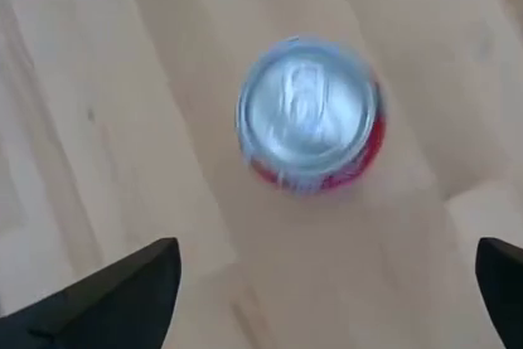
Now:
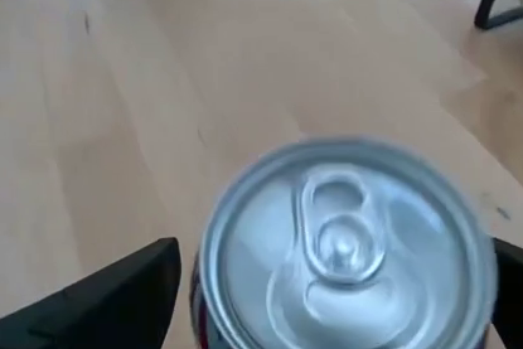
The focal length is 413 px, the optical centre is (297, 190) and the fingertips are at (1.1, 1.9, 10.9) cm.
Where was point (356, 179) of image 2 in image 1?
[316, 66]
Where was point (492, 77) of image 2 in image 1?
out of view
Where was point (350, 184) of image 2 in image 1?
[314, 68]
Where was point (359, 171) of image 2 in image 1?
[318, 61]
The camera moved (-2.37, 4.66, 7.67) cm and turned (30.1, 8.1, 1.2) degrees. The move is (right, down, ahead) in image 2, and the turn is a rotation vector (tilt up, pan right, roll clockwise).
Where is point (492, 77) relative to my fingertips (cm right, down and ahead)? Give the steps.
Match in image 1: out of view, so can't triangulate
Depth ≈ 28.8 cm
Right of the camera ≈ 13.7 cm
Down from the camera ≈ -8.0 cm
From the fingertips = (right, down, depth) - fingertips = (13.7, -8.0, 28.8) - (1.1, 1.9, 10.9) = (12.6, -9.9, 17.9) cm
Between the fingers? no
